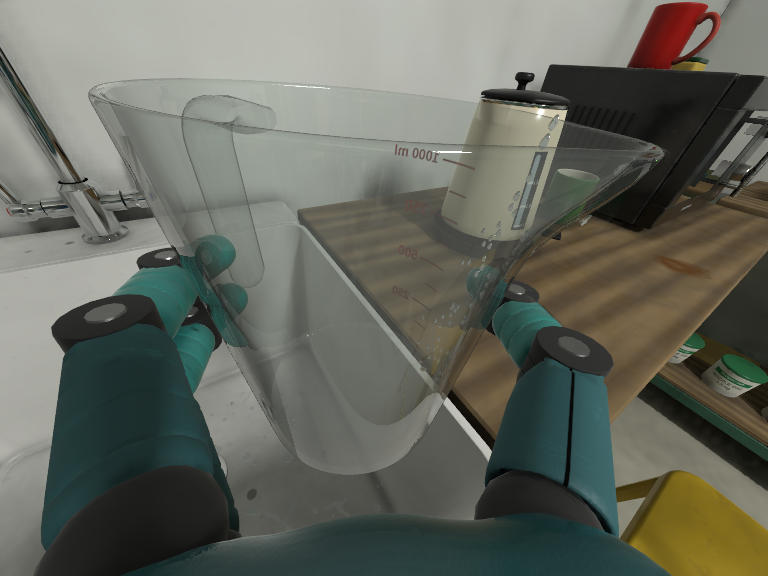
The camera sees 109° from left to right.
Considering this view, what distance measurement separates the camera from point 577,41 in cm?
77.0

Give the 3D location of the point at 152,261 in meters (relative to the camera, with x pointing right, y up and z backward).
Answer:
(-0.074, 0.008, -0.087)

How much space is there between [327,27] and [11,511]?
886 mm

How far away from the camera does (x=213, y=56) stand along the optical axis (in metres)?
0.407

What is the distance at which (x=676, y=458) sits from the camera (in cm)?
106.3

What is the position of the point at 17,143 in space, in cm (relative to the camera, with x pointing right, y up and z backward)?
(-48.0, 18.9, -35.7)

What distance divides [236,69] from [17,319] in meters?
0.467

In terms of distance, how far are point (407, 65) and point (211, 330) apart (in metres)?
0.669

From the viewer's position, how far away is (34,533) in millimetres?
380

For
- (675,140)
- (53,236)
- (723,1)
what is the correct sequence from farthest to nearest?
(723,1) → (675,140) → (53,236)

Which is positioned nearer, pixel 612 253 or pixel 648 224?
pixel 612 253

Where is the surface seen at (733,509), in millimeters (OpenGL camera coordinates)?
(489, -310, -382)

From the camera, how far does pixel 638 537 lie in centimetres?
35.0

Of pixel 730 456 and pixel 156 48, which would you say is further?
pixel 730 456

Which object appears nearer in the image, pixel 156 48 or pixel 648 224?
pixel 156 48

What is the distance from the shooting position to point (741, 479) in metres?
1.022

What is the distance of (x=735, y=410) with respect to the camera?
1.021 m

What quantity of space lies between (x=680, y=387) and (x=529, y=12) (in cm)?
141.8

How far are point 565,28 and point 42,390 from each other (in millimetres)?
1349

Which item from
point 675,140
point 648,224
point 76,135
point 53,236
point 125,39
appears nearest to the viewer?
point 125,39

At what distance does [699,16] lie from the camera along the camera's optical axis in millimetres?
494

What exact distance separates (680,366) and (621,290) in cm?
123.1

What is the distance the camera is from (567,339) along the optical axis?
8.2 centimetres
